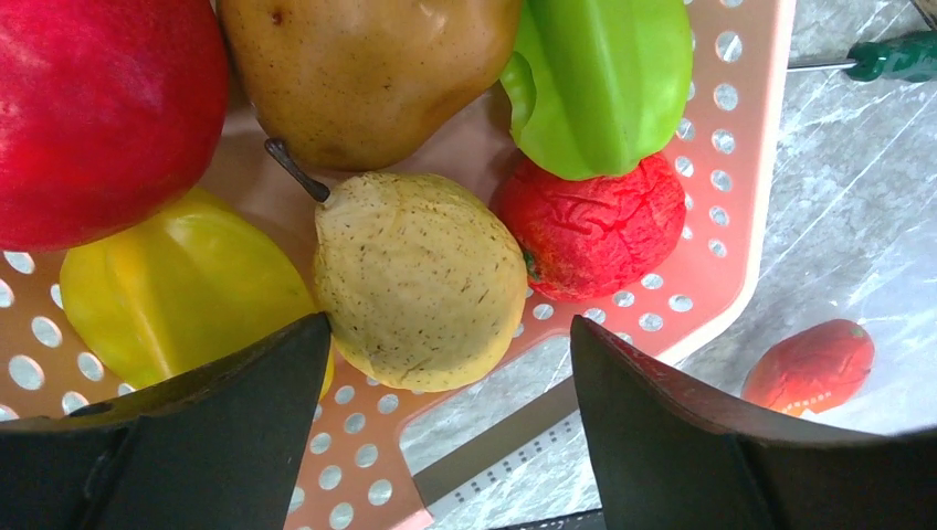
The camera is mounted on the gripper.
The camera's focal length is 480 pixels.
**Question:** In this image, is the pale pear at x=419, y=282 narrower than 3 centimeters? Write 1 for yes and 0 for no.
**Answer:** 0

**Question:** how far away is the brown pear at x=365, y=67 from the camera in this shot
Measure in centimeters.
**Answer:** About 10.5 centimeters from the camera.

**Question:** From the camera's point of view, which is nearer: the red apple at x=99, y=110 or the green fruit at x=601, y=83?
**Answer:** The red apple is closest.

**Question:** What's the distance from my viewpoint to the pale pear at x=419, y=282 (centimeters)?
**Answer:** Depth: 12.6 centimeters.

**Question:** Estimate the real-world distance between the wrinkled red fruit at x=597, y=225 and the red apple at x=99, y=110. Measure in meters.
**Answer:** Around 0.131 meters.

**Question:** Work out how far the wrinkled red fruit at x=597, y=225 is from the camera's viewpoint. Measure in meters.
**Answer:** Approximately 0.157 meters.

